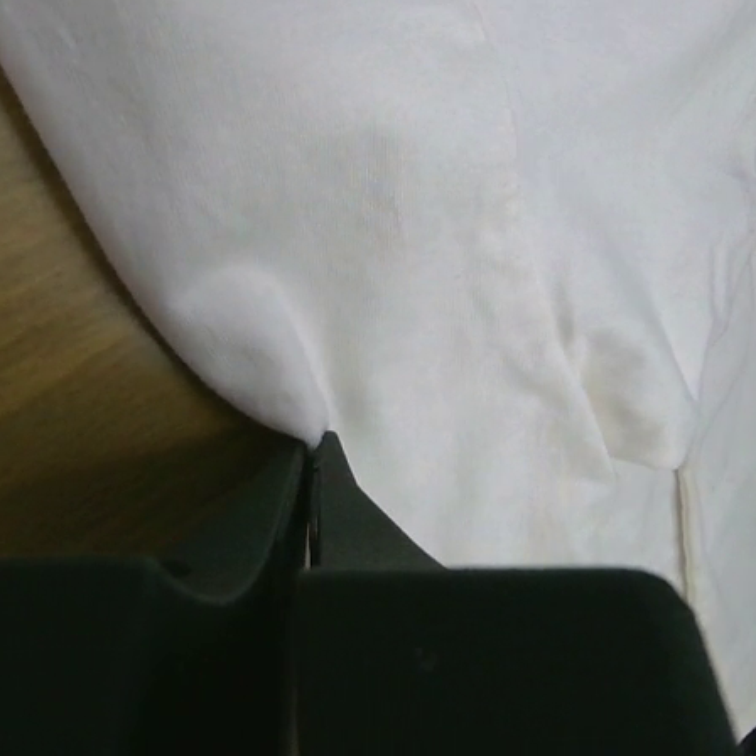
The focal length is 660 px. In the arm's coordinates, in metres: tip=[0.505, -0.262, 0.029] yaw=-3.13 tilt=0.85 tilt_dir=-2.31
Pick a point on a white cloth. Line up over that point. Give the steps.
White cloth: pixel (432, 198)
Going straight down, the gripper lands at: (310, 442)
Gap right in the picture ≈ 0.028 m
Gap up in the picture ≈ 0.053 m
Picture right, in the arm's axes = (cos(yaw), sin(yaw)) = (cos(-3.13), sin(-3.13)) = (-1.000, -0.012)
Picture up, in the arm's axes = (-sin(yaw), cos(yaw)) = (0.012, -1.000)
Move = gap right × picture right + gap up × picture up = 0.028 × (-1.000, -0.012) + 0.053 × (0.012, -1.000) = (-0.027, -0.053) m
New position = tip + move = (0.505, -0.262) + (-0.027, -0.053) = (0.478, -0.315) m
Distance to move = √((-0.027)² + (-0.053)²) = 0.059 m
Lined up to begin with (within 0.02 m)? 0.059 ≥ 0.02, so no
